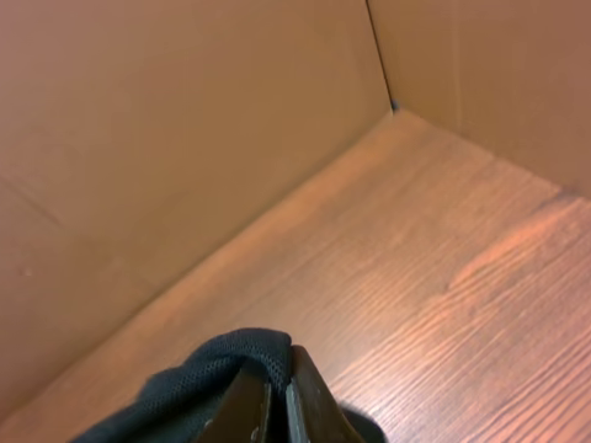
range to point (188, 188) - 74.3 cm.
measured depth of point (397, 118) - 91.9 cm.
point (49, 346) camera range - 75.5 cm.
sensor-to-point (441, 318) distance - 61.8 cm.
more remote of point (416, 412) and point (419, 199) - Point (419, 199).
depth to point (587, 391) - 50.4 cm.
